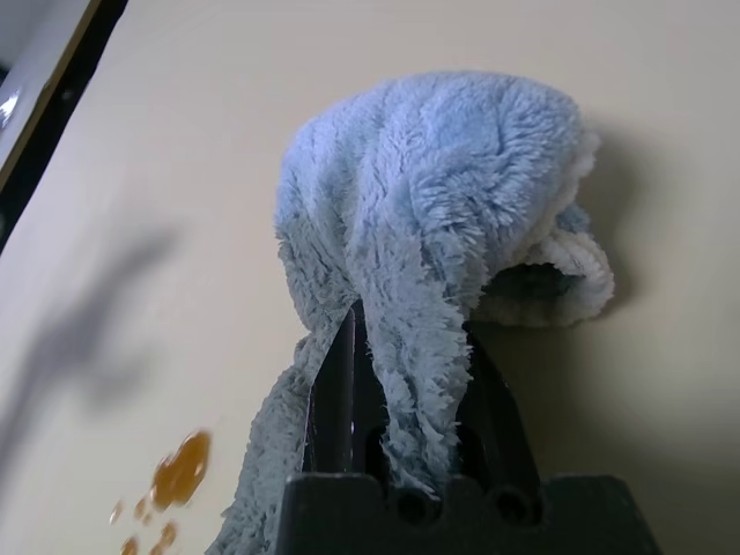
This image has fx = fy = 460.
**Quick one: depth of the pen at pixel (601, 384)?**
No pen in this image.

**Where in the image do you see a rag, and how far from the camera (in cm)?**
(433, 221), 9.0 cm

